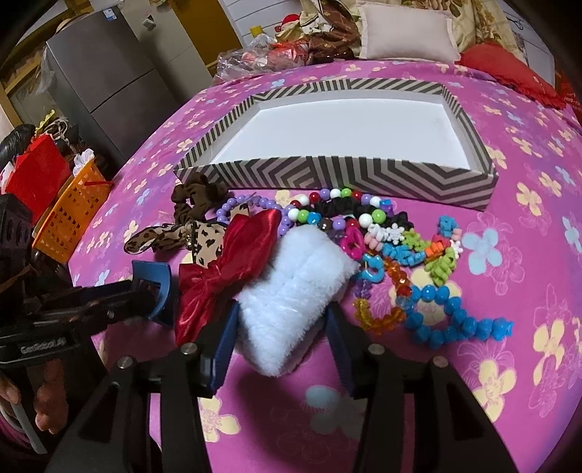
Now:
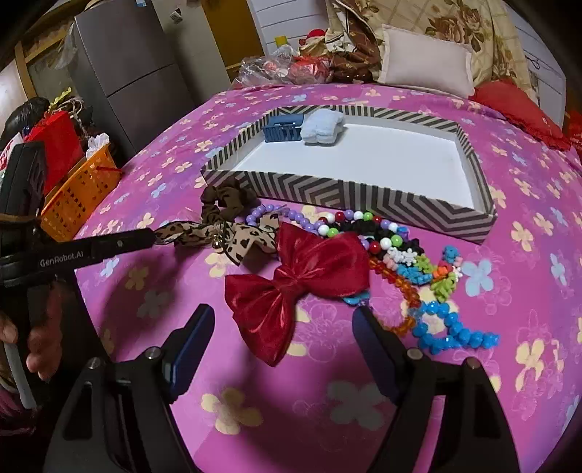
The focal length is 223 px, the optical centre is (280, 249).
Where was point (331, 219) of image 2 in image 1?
[305, 201]
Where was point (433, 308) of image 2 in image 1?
[429, 294]
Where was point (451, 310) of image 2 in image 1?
[452, 294]
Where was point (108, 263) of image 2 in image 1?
[100, 275]
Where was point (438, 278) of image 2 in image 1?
[432, 256]
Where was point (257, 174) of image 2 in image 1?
[225, 165]
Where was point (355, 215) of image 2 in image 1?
[332, 194]
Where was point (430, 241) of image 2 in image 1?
[422, 212]
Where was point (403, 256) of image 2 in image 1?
[387, 233]
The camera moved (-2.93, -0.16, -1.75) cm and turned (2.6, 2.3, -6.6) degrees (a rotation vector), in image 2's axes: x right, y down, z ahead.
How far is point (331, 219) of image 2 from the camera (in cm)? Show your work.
Same point in image 1: (305, 201)
Lens distortion: small
Without the rotation = (305, 201) rotated by (-2.6, -2.3, 6.6) degrees = (301, 214)
Shift in x = 301 - 331 = -30 px
Pixels from centre = 301 - 280 = 21 px
Depth = (focal length * move right - pixels from centre * move ahead) / shift = (223 * (-2.93) - 21 * (-1.75)) / (-30) = (-653.39 - (-36.75)) / (-30) = -616.64 / (-30) = 20.6 cm
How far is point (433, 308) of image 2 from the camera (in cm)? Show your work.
Same point in image 1: (429, 294)
Lens distortion: too large to triangulate
Estimated depth: about 12.4 cm
